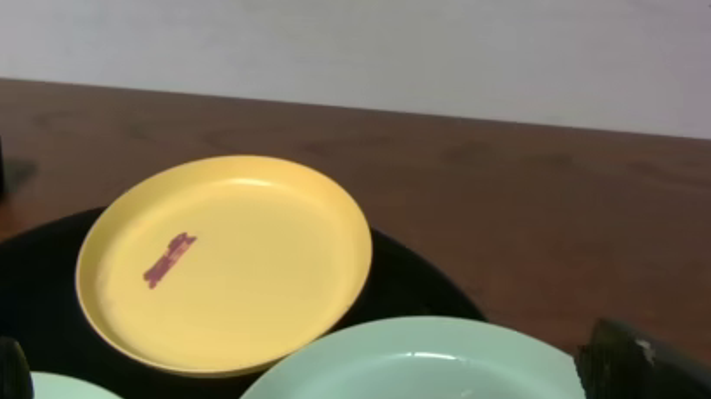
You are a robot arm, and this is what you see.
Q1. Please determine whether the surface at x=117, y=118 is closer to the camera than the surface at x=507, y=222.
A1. no

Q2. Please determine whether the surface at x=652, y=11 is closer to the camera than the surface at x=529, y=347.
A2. no

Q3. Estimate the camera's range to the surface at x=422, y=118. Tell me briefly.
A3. Depth: 24.1 inches.

